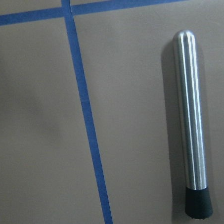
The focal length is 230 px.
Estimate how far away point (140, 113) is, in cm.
26.1
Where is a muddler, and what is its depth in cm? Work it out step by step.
Location: (190, 124)
Edges: (181, 31), (199, 218)
Span in pixels = sqrt((199 - 181)**2 + (218 - 31)**2) = 188 px
Physical span ~ 20.8 cm
Distance = focal length * physical span / span in pixels = 230 * 20.8 / 188 = 25.4 cm
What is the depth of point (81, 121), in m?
0.26
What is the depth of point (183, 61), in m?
0.24
